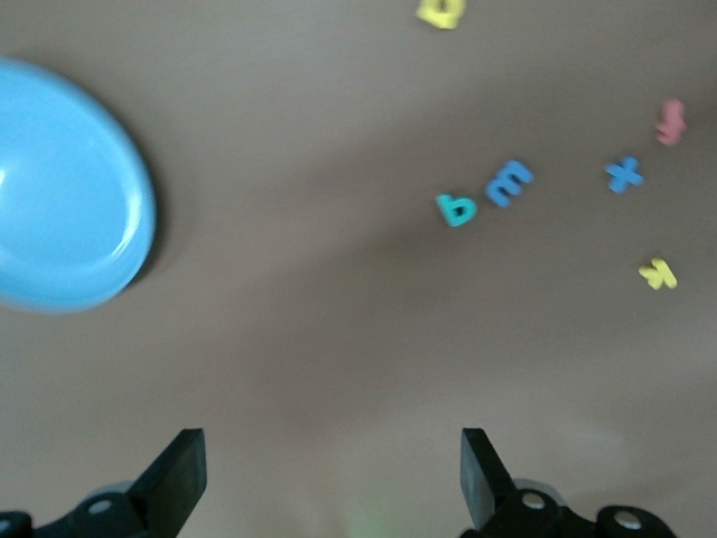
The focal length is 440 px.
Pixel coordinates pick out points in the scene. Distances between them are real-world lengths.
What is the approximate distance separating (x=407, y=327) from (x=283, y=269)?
0.437 feet

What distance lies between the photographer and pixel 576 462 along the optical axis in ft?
1.670

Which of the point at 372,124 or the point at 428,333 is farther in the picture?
the point at 428,333

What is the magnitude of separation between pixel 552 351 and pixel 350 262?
23.1cm

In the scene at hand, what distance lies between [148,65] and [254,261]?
17.6 centimetres

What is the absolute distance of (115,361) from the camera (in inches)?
17.18

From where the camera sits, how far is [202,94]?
34.1cm

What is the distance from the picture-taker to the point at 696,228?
39.8cm

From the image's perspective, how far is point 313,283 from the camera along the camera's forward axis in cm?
40.8

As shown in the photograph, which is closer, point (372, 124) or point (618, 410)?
point (372, 124)

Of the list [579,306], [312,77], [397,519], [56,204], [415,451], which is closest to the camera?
[312,77]

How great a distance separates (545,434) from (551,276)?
0.198 metres

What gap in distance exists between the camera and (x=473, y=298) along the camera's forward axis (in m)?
0.420

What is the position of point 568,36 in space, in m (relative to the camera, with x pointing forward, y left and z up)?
(0.332, -0.159, 0.183)

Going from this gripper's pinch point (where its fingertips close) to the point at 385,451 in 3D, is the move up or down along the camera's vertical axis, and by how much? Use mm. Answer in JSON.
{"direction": "down", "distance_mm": 140}

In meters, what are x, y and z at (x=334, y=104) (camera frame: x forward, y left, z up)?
(0.347, 0.022, 0.135)

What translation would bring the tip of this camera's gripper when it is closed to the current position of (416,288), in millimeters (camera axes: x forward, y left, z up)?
(250, -62, 48)

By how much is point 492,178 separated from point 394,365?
8.15 inches

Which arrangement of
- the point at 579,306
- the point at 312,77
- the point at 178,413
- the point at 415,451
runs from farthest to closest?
the point at 415,451 > the point at 178,413 > the point at 579,306 > the point at 312,77

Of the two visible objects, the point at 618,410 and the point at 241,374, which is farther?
the point at 618,410

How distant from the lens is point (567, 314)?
0.430 m

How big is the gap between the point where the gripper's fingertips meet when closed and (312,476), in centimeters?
38.8

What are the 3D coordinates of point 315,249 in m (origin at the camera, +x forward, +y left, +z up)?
(0.395, 0.042, 0.022)

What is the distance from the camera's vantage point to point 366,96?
34.5 centimetres

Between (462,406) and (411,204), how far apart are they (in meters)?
0.233

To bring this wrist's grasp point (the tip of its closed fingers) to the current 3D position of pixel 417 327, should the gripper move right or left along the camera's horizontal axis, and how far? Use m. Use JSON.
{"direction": "right", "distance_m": 0.065}

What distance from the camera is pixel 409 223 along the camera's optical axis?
1.274 feet
